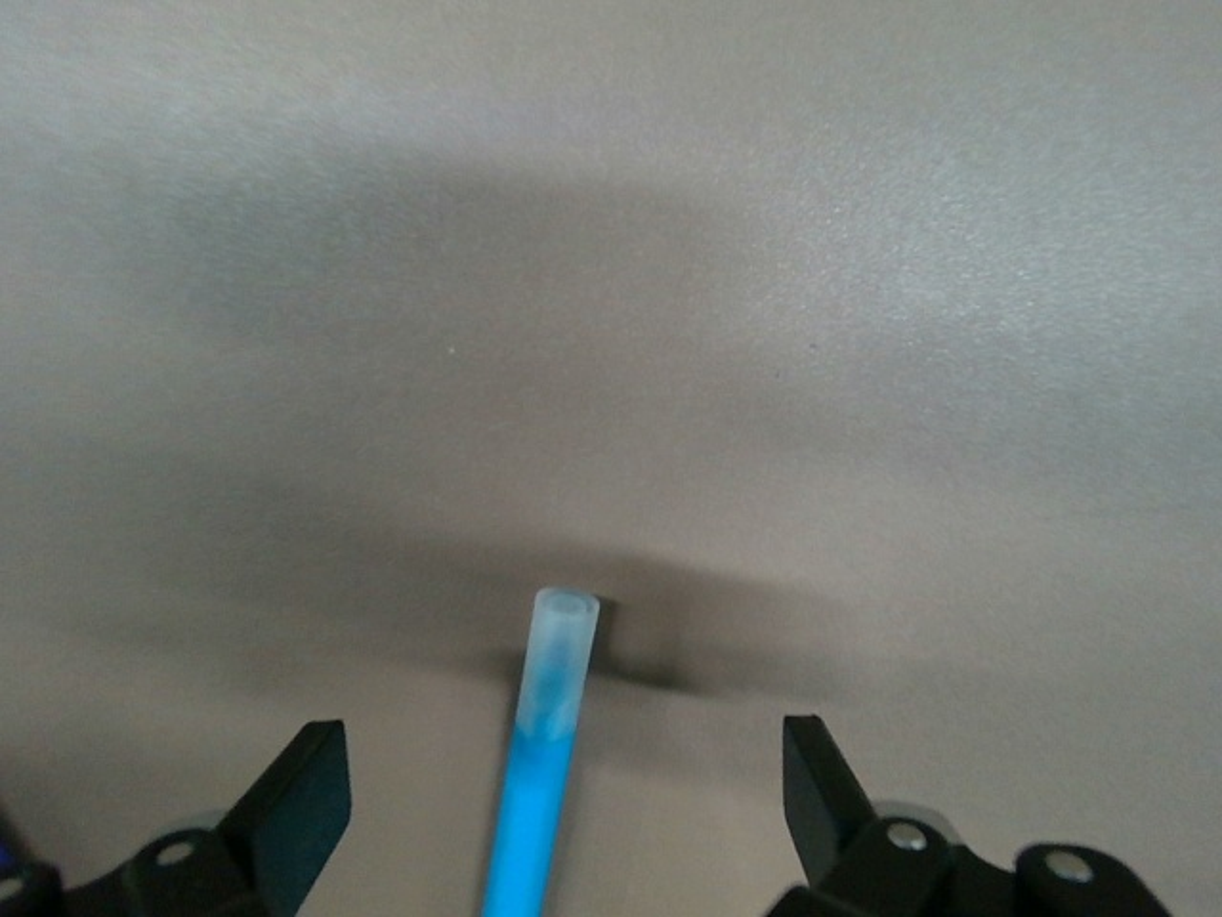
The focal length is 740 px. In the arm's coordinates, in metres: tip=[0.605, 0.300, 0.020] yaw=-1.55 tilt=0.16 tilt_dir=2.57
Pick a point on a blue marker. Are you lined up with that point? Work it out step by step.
Blue marker: pixel (537, 755)
Where the gripper would land: (575, 693)
Error right in the picture ~ -0.010 m
Error up in the picture ~ -0.017 m
Picture right, in the arm's axes = (cos(yaw), sin(yaw)) = (cos(-1.55), sin(-1.55)) = (0.021, -1.000)
Picture up, in the arm's axes = (-sin(yaw), cos(yaw)) = (1.000, 0.021)
Move = error right * picture right + error up * picture up = -0.010 * (0.021, -1.000) + (-0.017) * (1.000, 0.021) = (-0.017, 0.010) m
Goal = tip + move = (0.605, 0.300) + (-0.017, 0.010) = (0.588, 0.310) m
Distance to move = sqrt((-0.017)**2 + 0.010**2) = 0.01972 m
Lined up (within 0.02 m)? 0.01972 < 0.02, so yes
